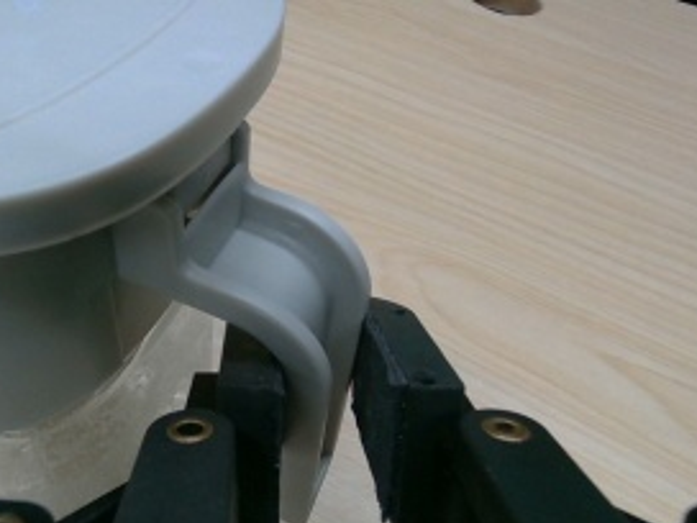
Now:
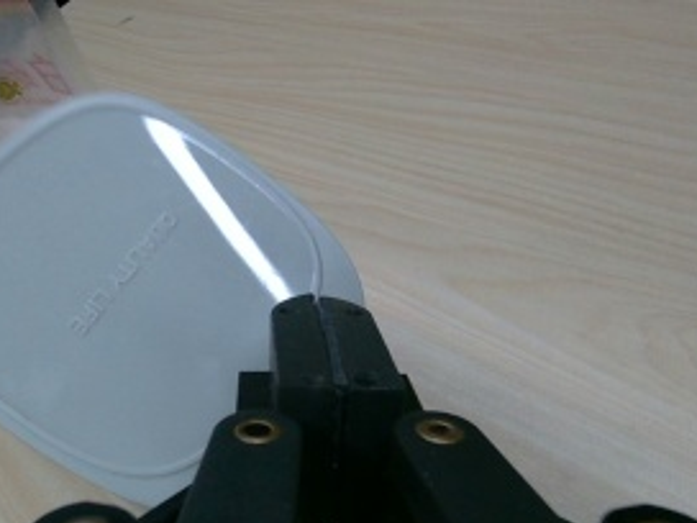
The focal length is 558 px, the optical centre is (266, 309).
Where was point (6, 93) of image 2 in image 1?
out of view
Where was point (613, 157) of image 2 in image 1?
[371, 109]
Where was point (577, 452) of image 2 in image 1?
hidden
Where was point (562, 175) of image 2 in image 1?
[323, 116]
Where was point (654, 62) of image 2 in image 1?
[415, 41]
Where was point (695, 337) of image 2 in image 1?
[425, 273]
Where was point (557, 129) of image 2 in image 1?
[324, 76]
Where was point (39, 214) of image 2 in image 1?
out of view
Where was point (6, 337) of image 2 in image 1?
out of view
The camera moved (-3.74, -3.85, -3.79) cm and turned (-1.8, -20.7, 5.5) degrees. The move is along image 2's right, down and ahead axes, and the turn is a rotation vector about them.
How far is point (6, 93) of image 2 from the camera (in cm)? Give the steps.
In image 1: out of view, so can't triangulate
Estimated depth ~ 21.5 cm
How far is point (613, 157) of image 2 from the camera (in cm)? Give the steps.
In image 1: (371, 109)
Lens distortion: small
With the camera's turn undone = (371, 109) rotated by (1.8, 20.7, -5.5) degrees = (583, 37)
Shift in y = 37 - 157 = -120 px
Pixels from centre = 37 - 309 = -272 px
Depth = (focal length * move down - pixels from centre * move ahead) / shift = (558 * (-3.85) - (-272) * (-3.79)) / (-120) = (-2148.3 - 1030.88) / (-120) = -3179.18 / (-120) = 26.5 cm
